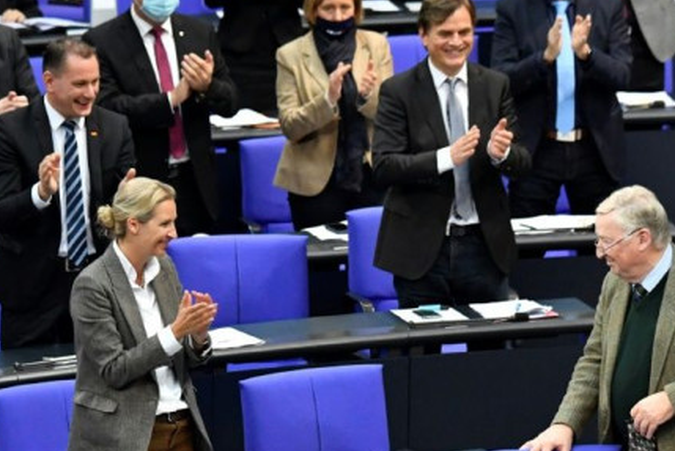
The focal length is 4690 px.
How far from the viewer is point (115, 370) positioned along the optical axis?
40.9 ft

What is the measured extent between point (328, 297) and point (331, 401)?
326 centimetres

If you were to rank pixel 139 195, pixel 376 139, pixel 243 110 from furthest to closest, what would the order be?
1. pixel 243 110
2. pixel 376 139
3. pixel 139 195

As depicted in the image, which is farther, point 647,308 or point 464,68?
point 464,68

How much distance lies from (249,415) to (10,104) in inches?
80.6

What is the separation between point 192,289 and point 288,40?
381cm

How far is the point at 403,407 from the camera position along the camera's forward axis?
14.8 metres

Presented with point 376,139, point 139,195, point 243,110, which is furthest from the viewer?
point 243,110

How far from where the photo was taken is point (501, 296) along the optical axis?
1529cm

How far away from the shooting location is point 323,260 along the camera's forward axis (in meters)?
16.3

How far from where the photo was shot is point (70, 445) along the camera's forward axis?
12.7 metres

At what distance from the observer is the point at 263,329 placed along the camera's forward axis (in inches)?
587

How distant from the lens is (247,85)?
19.1m

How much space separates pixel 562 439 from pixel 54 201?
222 cm

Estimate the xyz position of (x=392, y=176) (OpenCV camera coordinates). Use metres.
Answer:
(0.17, -0.15, 14.55)

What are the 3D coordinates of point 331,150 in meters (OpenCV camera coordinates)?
(-0.02, -0.27, 16.55)

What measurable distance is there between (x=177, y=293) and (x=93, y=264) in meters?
0.31

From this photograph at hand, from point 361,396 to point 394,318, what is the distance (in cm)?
129

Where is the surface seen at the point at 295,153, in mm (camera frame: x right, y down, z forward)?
(-150, -256, 16608)

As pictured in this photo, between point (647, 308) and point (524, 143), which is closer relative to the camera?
point (647, 308)

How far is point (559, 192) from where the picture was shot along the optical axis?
1708cm

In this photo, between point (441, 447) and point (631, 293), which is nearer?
point (631, 293)

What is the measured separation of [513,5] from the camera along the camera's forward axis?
54.9 ft
